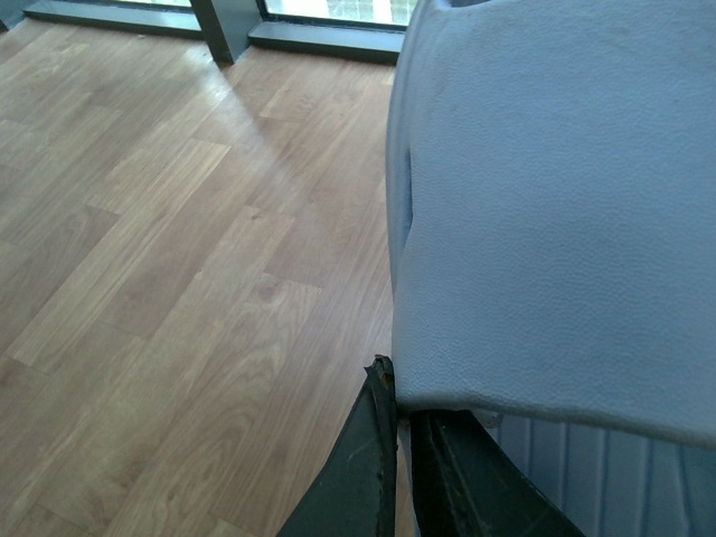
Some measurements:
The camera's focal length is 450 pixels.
how far away is point (616, 262) from the camera in this shot
Use cm. Format: JSON Answer: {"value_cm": 6.7}
the slide sandal located at (561, 213) vs point (444, 43), which is further away
Format: JSON Answer: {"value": "point (444, 43)"}
Which is at a greater distance from the camera, point (41, 484) or point (250, 116)? Format: JSON Answer: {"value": "point (250, 116)"}
